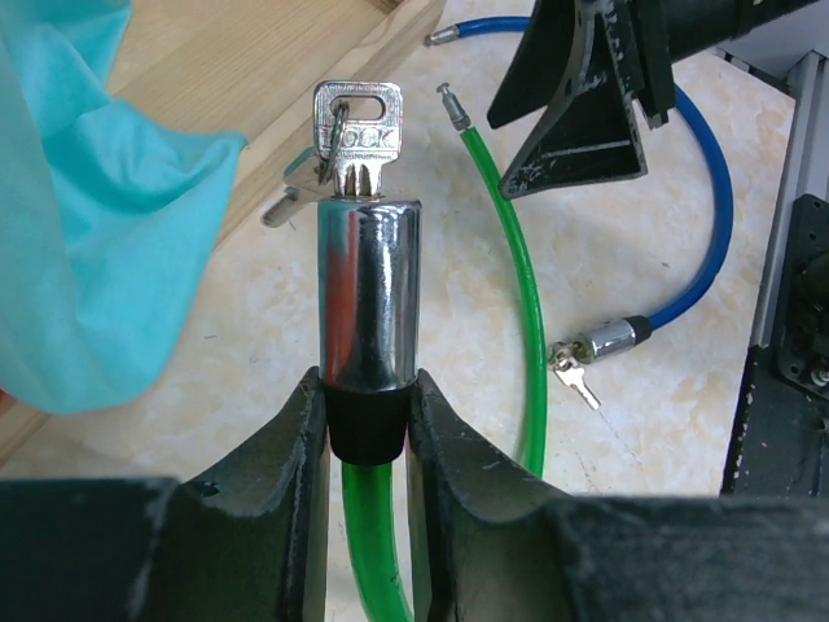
The cylinder at pixel x=371, y=249: how wide, in cm? Answer in a sentence.
I'd put it at 2.0 centimeters.
Let me know the length of the cylinder at pixel x=371, y=249. Use cm. Tell me briefly.
Roughly 3.9 centimeters at its longest.
I'm wondering how far the cylinder at pixel x=371, y=249 is from the silver key at pixel x=371, y=136. Use cm. Tell me briefly.
Just about 2.3 centimeters.
